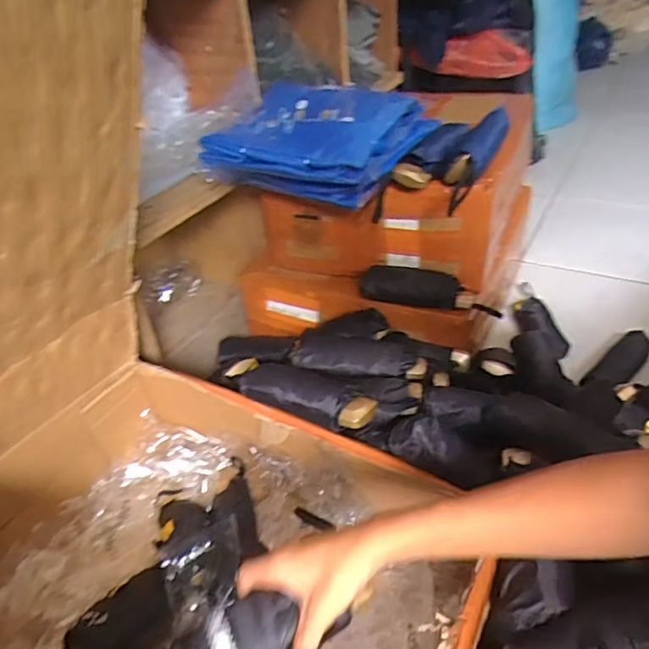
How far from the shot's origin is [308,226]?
0.852m

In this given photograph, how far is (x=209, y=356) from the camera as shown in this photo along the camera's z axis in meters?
0.989

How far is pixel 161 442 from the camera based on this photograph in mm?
792

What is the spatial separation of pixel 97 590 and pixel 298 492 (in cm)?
26.7

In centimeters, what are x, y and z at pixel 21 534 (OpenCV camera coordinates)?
(-37.7, 26.1, 67.0)

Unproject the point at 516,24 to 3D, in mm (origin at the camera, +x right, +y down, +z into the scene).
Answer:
(478, -748, 1339)

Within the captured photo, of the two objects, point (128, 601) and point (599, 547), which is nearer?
point (599, 547)

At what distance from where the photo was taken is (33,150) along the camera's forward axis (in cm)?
42.3

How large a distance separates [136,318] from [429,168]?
443 millimetres

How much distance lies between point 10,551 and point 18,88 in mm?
550

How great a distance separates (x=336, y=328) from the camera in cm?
77.8

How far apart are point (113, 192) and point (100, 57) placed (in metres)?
0.148

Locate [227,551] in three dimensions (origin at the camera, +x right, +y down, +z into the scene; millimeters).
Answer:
(-110, 259, 612)

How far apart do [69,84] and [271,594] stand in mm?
438

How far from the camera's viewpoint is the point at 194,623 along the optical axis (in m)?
0.607

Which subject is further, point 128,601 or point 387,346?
point 387,346

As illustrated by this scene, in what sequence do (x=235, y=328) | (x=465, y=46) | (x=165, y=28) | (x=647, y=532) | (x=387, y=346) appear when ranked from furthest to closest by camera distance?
(x=465, y=46)
(x=235, y=328)
(x=165, y=28)
(x=387, y=346)
(x=647, y=532)

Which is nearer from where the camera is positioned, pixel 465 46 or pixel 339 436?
pixel 339 436

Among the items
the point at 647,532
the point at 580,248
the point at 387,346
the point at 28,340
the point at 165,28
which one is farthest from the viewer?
the point at 580,248

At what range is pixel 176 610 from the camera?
59.9cm

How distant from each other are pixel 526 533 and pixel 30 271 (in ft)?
1.604

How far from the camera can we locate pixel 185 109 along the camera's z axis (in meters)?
0.894

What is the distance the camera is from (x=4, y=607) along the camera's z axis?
0.639 metres
